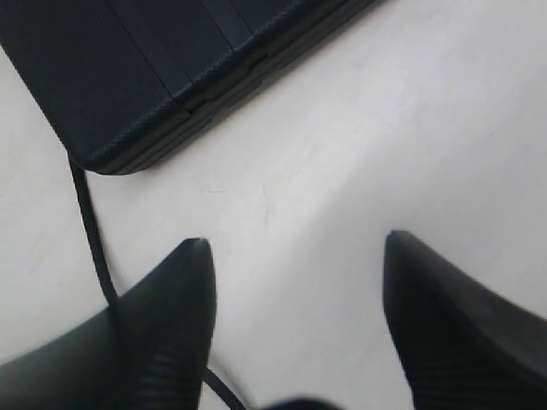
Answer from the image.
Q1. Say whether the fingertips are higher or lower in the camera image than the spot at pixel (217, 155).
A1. In the camera image, the fingertips appear lower than the spot at pixel (217, 155).

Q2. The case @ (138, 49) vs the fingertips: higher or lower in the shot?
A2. The case @ (138, 49) is higher in the shot.

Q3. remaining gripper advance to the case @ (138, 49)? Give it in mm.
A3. 126 mm ahead.

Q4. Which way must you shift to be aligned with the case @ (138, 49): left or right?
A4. I'm going with left.

